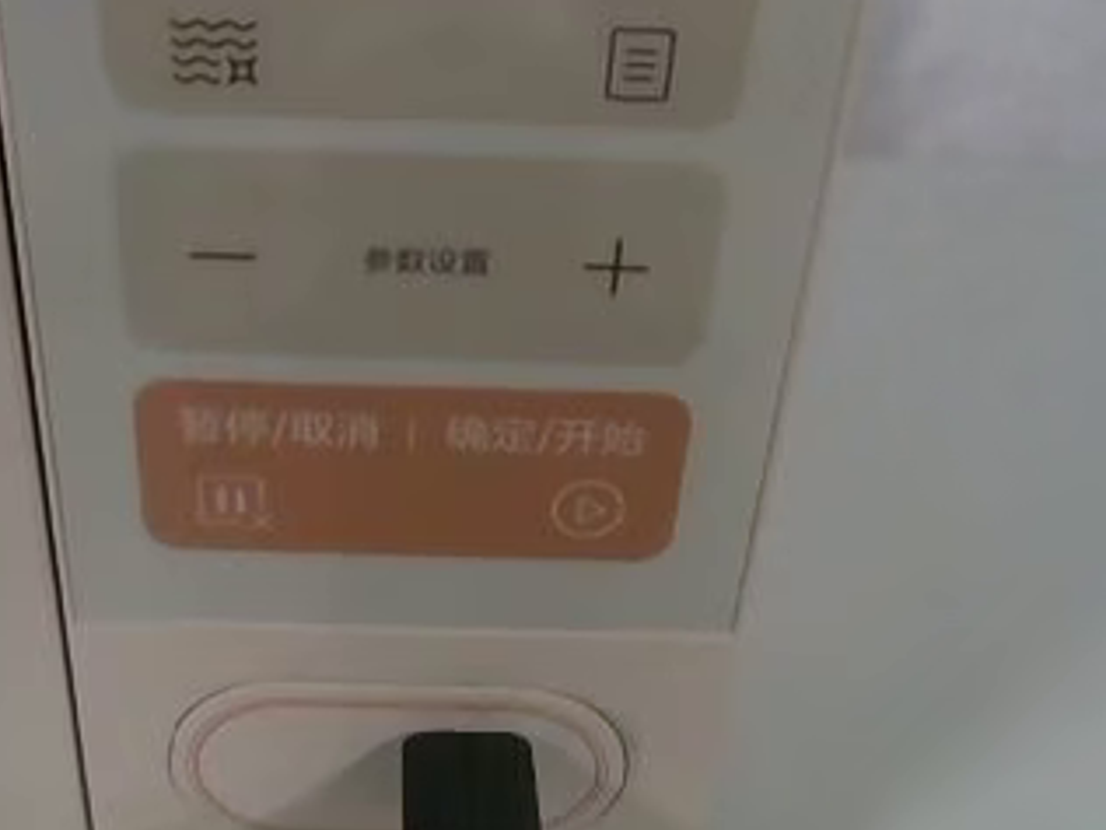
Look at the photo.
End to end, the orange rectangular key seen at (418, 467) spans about 5.9 centimetres.
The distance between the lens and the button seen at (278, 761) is 17.3 centimetres.
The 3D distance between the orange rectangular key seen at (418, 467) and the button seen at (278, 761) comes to 5.0 centimetres.
